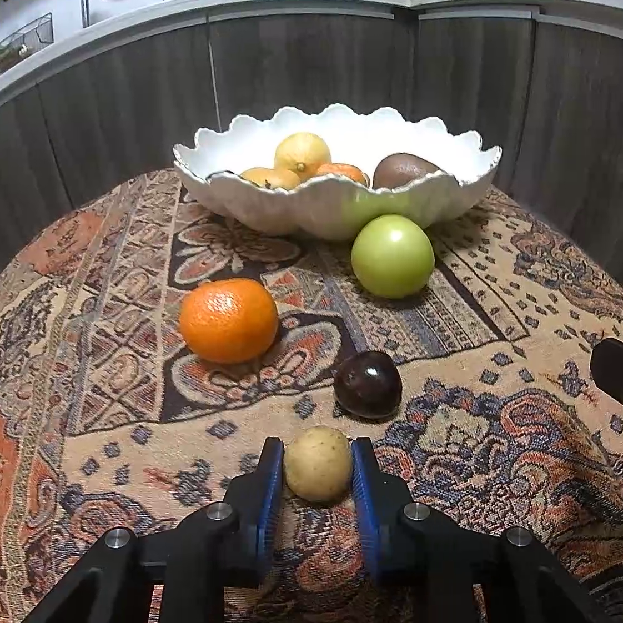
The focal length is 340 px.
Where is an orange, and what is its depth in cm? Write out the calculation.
Position in the image: (230, 317)
Opposite edges: (180, 329), (277, 314)
Size in pixels = sqrt((277 - 180)^2 + (329 - 314)^2) = 98 px
True size: about 4.5 cm
Distance = focal length * true size / size in pixels = 340 * 4.5 / 98 = 15.6 cm
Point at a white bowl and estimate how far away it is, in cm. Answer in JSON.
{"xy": [331, 207], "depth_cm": 17.6}
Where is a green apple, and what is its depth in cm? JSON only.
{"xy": [393, 257], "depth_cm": 17.1}
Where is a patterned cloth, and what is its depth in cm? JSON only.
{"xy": [81, 420], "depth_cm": 14.4}
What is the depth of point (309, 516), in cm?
11.7
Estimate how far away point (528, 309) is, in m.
0.18
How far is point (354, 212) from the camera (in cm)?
18.0
